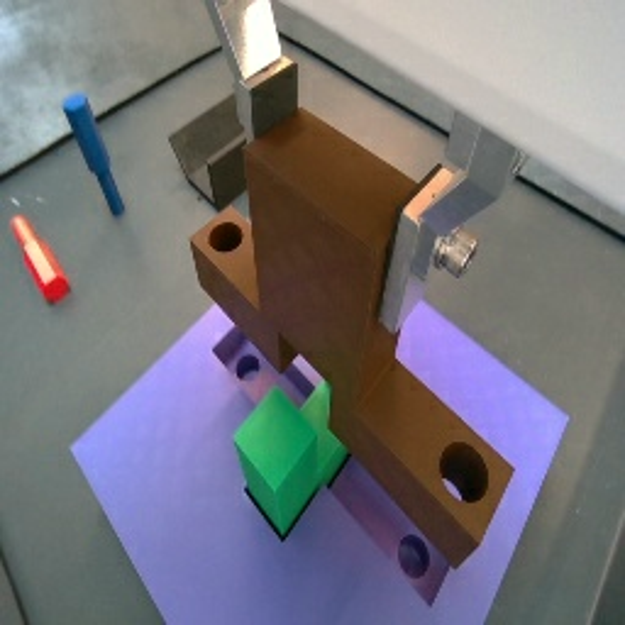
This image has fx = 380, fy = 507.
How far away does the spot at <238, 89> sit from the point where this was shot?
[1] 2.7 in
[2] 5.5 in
2

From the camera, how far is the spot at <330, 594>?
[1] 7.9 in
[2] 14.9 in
1

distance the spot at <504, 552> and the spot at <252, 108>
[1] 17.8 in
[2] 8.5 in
2

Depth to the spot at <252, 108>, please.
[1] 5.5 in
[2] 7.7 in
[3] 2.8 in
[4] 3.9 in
1

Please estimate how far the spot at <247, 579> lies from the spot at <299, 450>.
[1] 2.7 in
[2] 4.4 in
1

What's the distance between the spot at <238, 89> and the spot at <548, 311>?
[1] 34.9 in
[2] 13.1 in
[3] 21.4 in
2

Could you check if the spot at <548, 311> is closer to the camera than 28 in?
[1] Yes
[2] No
1

